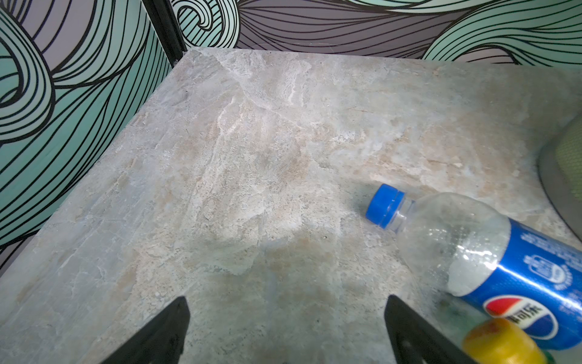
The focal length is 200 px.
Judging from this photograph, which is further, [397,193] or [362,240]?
[362,240]

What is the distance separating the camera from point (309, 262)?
0.538ft

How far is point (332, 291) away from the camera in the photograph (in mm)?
152

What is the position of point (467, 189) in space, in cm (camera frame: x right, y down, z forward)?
(17.6, 0.2, 19.8)

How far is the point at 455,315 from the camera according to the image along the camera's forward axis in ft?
0.466

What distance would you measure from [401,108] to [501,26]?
227mm

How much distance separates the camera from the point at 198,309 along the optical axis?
147 mm

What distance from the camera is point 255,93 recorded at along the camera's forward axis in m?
0.289

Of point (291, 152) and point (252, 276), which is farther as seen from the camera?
point (291, 152)

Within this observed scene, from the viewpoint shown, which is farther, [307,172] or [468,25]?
[468,25]

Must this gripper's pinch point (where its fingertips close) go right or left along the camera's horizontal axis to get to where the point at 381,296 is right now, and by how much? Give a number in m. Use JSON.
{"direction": "right", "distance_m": 0.070}

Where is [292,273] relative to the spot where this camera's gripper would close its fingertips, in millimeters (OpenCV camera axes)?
(5, 12, 65)

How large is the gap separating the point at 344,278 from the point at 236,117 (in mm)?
212

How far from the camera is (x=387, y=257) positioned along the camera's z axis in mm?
164

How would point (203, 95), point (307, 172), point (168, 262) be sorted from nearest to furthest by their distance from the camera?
1. point (168, 262)
2. point (307, 172)
3. point (203, 95)

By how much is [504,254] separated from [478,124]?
0.680ft

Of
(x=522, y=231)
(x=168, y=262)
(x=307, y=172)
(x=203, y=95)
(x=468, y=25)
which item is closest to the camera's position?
(x=522, y=231)

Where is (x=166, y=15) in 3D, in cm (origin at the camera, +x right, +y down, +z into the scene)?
(-20.4, -27.0, 34.5)

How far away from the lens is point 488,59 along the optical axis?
1.128 feet

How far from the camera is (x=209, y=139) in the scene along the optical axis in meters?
0.242

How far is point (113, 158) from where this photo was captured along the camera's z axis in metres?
0.229

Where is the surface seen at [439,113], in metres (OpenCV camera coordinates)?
(0.193, -0.087, 0.259)

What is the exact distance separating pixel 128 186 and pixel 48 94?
0.138 meters

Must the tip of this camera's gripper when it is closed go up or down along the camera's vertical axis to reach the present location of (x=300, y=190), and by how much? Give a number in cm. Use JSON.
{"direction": "up", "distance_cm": 4.8}

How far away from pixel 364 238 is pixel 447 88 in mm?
263

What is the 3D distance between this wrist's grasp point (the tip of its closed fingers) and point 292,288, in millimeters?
63

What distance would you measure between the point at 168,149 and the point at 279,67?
0.682 ft
